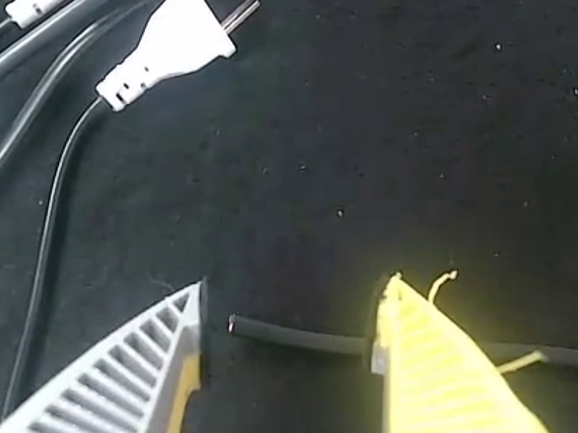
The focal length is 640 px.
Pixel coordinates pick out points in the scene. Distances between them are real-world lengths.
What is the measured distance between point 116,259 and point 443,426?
108 millimetres

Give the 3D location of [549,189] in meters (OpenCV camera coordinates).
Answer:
(0.078, -0.008, 0.196)

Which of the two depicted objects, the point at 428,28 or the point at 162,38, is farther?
the point at 428,28

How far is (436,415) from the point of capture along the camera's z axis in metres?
0.092

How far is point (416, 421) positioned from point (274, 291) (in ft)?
0.285

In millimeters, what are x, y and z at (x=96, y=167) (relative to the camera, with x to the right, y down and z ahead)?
(-54, -14, 179)

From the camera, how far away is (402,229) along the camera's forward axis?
0.186m

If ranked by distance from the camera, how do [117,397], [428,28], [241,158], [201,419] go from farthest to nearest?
1. [428,28]
2. [241,158]
3. [201,419]
4. [117,397]

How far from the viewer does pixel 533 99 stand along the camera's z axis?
8.07 inches

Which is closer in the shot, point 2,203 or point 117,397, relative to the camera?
point 117,397

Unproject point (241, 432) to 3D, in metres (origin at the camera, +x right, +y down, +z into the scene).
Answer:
(-0.012, 0.055, 0.163)

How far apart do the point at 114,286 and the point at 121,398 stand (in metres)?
0.077

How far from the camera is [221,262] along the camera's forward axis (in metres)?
0.176

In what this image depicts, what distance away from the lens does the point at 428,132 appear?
196mm

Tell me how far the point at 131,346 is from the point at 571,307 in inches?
5.14

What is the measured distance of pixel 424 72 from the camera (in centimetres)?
20.3

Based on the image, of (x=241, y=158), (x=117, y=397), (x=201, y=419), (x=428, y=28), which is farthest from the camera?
(x=428, y=28)

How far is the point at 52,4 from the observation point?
0.607ft

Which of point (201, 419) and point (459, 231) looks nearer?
point (201, 419)

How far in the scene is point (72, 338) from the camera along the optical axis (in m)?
0.164

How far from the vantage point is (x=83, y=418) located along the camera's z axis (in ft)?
0.298

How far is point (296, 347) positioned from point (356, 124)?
0.070 m

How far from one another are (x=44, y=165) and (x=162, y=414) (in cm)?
10.2
